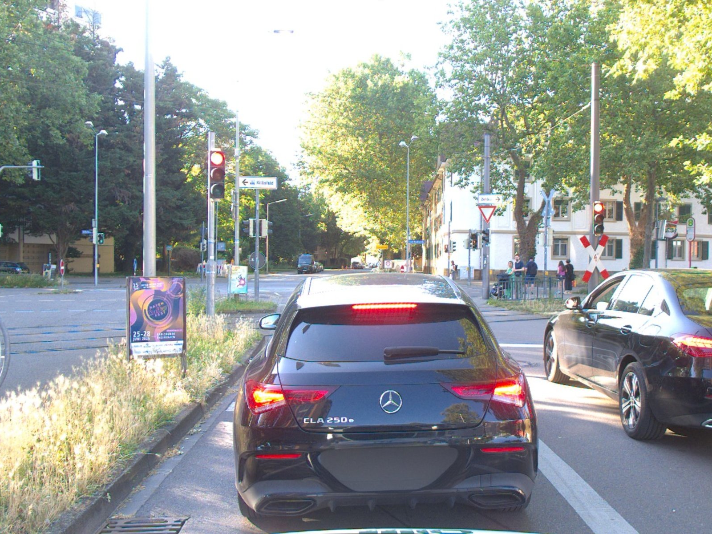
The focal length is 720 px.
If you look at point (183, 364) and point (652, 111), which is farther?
point (652, 111)

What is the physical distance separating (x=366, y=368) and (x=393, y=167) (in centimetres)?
6055

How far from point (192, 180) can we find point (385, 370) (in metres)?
60.2

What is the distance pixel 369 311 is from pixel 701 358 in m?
2.91

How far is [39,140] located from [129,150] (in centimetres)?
722

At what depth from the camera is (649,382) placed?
6.03m

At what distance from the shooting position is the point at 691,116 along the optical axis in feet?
108

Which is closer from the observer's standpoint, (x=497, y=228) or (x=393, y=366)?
(x=393, y=366)

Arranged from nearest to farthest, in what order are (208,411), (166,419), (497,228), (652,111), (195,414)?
(166,419) < (195,414) < (208,411) < (652,111) < (497,228)

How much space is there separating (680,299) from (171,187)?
5840cm

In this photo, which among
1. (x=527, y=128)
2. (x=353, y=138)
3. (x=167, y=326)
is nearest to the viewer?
(x=167, y=326)

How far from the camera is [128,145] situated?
2219 inches

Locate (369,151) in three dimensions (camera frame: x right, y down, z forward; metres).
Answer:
(1.16, -9.35, 60.73)

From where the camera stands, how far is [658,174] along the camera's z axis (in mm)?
34659

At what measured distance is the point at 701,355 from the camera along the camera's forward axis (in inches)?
212

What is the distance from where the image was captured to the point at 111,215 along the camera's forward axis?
5458 centimetres

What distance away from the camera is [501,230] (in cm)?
5800

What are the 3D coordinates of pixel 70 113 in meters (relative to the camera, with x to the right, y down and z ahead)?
(-17.83, -9.15, 45.42)

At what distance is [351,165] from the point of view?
211 ft

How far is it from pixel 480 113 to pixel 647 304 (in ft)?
143

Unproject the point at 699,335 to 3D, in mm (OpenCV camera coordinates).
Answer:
(2651, 506, 5469)

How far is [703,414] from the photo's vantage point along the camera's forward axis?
17.3 feet

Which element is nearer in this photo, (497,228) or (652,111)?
(652,111)
